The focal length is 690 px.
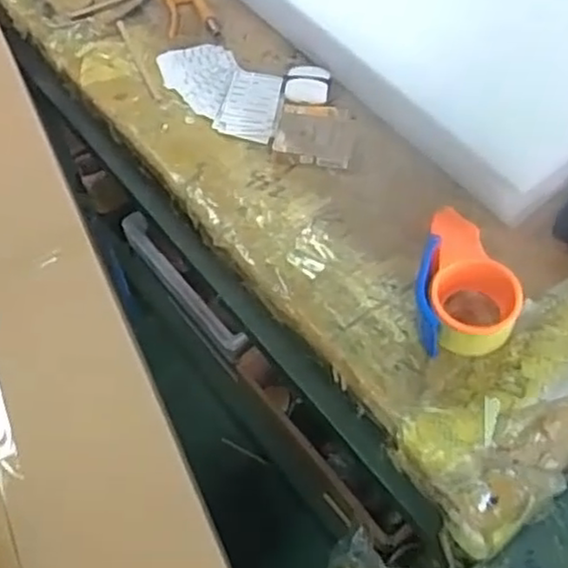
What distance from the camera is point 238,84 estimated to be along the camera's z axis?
0.841 meters

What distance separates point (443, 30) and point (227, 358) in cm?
74.1

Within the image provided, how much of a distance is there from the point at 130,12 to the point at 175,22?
0.210ft

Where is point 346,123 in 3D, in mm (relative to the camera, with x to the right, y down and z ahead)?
(71, -184, 797)

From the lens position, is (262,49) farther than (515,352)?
Yes

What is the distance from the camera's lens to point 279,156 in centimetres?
78.7

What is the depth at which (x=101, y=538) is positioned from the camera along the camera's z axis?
1.914 ft

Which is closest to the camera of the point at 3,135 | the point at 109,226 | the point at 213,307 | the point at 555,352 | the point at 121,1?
the point at 555,352

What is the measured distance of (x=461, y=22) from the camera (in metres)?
0.955

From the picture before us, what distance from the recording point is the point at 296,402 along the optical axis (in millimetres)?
1421

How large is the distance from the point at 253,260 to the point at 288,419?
694 mm

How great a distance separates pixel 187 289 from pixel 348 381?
2.760ft

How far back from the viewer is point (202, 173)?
766 millimetres

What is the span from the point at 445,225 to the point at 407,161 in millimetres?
160

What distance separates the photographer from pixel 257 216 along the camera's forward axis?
747 mm

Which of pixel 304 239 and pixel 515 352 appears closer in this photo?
pixel 515 352

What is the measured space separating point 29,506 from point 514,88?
782mm

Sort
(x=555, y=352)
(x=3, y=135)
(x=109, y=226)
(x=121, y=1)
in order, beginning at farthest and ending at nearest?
(x=109, y=226) → (x=121, y=1) → (x=3, y=135) → (x=555, y=352)

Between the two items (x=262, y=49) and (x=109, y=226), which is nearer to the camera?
(x=262, y=49)

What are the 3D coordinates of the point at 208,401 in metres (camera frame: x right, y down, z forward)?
(-0.161, 0.253, 1.480)

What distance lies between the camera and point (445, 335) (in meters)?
0.669

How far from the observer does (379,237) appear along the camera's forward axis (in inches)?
28.97

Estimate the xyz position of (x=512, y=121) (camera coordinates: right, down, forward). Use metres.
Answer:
(0.314, -0.223, 0.955)
